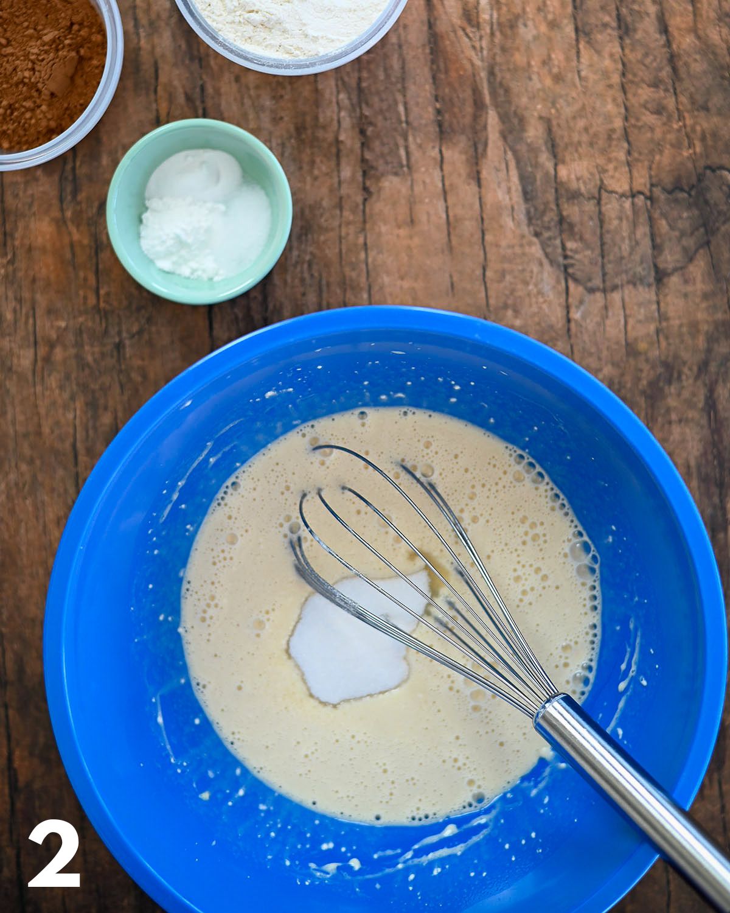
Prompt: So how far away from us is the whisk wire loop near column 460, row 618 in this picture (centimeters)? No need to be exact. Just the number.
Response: 50

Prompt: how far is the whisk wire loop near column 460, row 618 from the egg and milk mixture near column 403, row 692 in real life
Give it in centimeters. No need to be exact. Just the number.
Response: 4

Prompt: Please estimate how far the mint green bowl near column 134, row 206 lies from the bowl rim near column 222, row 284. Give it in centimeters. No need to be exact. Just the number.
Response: 5

